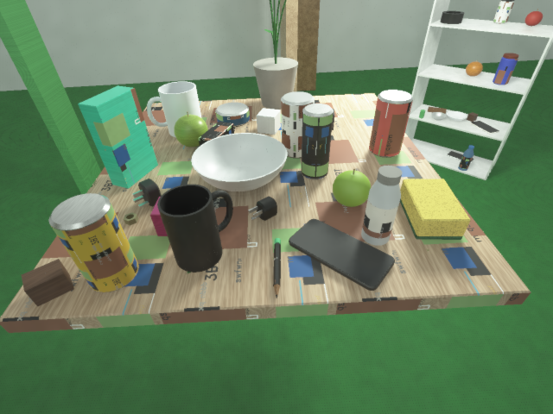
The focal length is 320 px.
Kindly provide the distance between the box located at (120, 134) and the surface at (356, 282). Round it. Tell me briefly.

It's about 47 centimetres.

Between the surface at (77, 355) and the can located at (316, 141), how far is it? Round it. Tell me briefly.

Estimated: 124 centimetres.

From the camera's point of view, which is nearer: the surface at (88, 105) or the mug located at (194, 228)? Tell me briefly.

Looks like the mug located at (194, 228).

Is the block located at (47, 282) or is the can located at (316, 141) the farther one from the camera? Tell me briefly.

Farther: the can

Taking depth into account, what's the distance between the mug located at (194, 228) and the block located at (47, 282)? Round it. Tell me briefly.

~20 centimetres

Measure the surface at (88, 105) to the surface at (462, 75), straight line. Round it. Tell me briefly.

It comes to 207 centimetres.

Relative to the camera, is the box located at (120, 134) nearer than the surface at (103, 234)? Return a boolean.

False

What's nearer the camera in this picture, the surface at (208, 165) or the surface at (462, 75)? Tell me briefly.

The surface at (208, 165) is closer to the camera.

